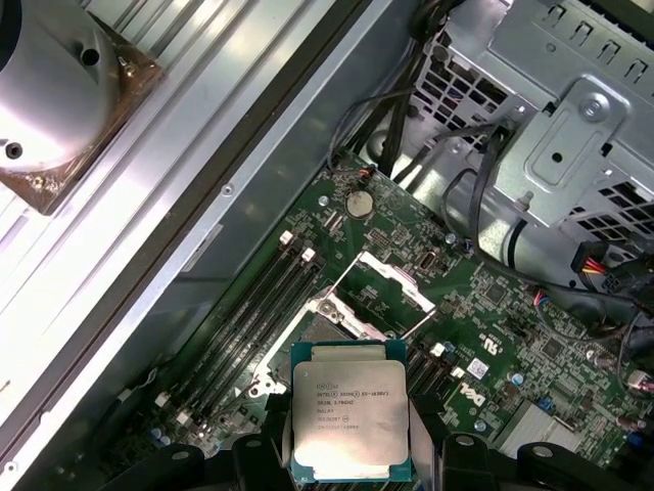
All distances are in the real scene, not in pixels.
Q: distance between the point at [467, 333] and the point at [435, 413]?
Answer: ~19.0cm
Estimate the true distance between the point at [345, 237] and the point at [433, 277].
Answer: ~7.3cm
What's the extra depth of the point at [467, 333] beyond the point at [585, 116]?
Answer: ~7.4cm
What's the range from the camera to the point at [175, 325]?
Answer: ~27.1cm
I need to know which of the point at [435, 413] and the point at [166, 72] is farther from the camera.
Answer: the point at [166, 72]
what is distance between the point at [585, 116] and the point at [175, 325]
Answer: ~28.4cm
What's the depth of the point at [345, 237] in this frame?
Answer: ~31.0cm
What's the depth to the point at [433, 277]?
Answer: ~30.7cm
